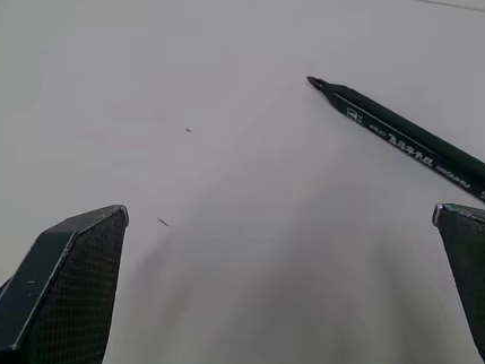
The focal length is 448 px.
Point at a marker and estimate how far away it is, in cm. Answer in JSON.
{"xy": [417, 149], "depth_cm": 17.1}
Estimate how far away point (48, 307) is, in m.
0.062
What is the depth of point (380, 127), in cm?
17.9
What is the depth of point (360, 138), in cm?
19.0
